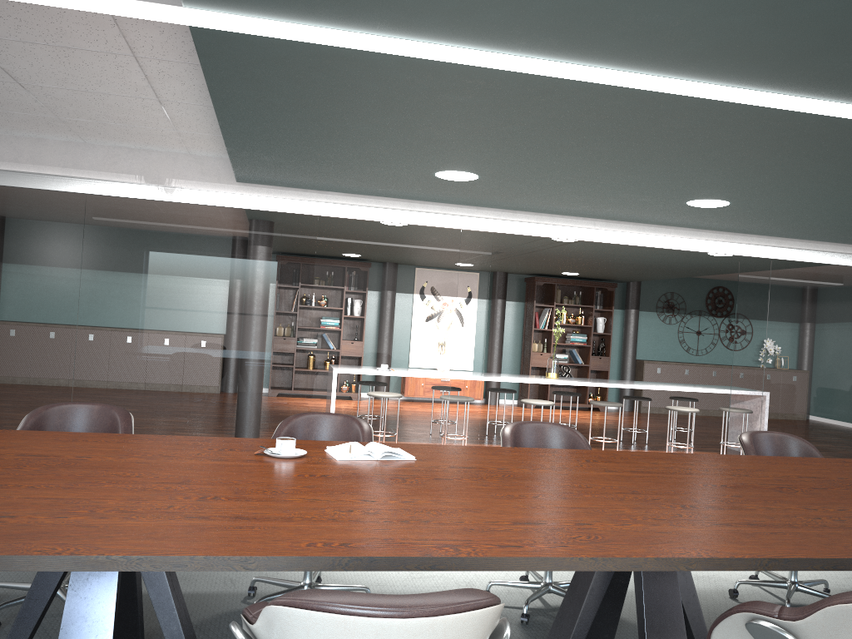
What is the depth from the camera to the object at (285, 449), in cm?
249.7
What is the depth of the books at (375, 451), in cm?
260.3
